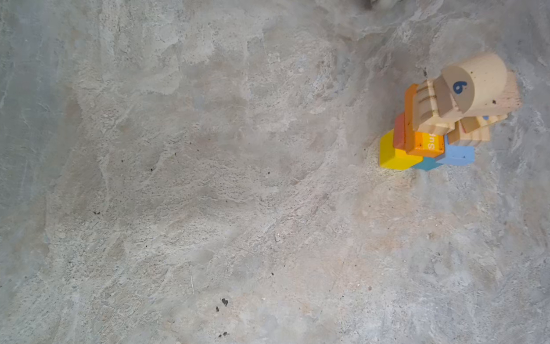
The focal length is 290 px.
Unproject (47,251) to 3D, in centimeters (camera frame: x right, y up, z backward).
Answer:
(-19.3, -6.3, -24.1)

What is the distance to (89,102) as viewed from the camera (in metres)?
0.280

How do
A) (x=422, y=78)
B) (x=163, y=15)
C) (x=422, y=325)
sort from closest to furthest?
(x=422, y=325)
(x=163, y=15)
(x=422, y=78)

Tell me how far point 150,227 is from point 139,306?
0.064 m

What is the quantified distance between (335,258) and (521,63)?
33.5cm

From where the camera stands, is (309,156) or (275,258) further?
(309,156)

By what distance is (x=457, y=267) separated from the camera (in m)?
0.306

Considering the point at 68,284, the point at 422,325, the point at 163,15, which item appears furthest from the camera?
the point at 163,15

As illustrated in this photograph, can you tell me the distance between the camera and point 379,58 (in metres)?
0.351

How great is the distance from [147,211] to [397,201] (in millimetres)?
250

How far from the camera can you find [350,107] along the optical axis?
1.080 ft

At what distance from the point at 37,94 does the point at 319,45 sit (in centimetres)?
27.9

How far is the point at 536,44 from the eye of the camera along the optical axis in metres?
0.400

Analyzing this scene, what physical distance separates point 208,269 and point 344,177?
16.0 cm

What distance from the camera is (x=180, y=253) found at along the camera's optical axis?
25.9 centimetres

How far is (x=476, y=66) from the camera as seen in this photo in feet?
0.708

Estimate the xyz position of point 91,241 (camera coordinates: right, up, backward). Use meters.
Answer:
(-0.160, -0.057, -0.249)

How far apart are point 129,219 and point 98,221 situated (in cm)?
2.5

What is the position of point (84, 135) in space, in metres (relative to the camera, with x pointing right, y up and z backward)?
(-0.174, 0.029, -0.271)

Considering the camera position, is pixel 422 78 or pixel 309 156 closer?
pixel 309 156

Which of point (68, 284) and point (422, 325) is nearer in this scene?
point (68, 284)

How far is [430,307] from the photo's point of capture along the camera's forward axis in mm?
290

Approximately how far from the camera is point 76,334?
0.229 metres
